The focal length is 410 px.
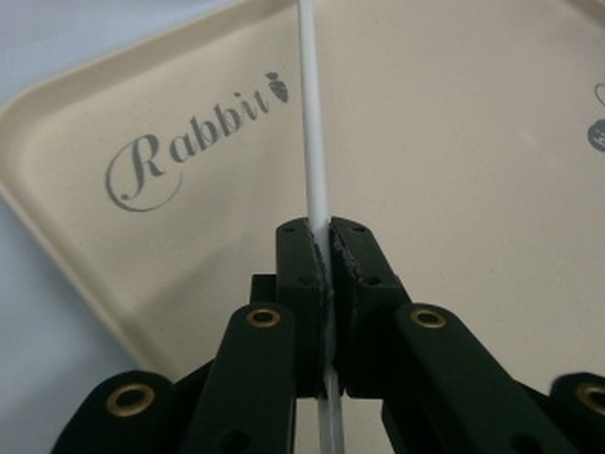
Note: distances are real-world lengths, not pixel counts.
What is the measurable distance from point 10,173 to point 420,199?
16.6 centimetres

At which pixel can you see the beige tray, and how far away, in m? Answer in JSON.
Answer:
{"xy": [467, 171], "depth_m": 0.204}

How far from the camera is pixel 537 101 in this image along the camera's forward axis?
0.805 ft

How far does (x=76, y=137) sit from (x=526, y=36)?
28.3 cm

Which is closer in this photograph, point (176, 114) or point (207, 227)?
point (207, 227)

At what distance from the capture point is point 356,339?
3.07 inches

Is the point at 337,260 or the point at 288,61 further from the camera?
the point at 288,61

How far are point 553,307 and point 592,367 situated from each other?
26 millimetres

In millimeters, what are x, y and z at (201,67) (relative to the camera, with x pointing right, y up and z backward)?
(-49, 77, -195)

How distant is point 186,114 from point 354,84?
0.295 ft

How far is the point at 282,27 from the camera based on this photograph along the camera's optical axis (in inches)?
8.81

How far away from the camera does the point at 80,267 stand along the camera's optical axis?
136mm

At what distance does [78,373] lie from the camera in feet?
0.405

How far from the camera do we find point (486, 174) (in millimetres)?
205

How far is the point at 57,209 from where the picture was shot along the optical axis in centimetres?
14.5

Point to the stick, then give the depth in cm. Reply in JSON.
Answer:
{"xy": [312, 122], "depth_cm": 12.6}

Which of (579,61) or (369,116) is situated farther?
(579,61)

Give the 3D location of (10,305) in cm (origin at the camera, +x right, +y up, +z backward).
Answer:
(-9.5, -2.6, -12.8)

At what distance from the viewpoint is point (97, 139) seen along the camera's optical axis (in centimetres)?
16.3
